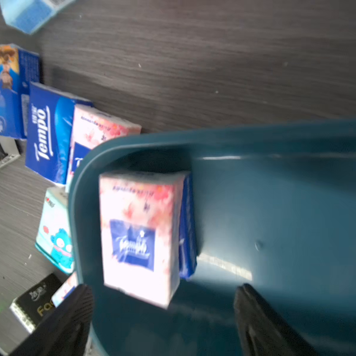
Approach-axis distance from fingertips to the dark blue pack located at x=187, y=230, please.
54 millimetres
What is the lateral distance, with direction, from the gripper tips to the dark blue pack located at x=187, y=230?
Right by 12 millimetres
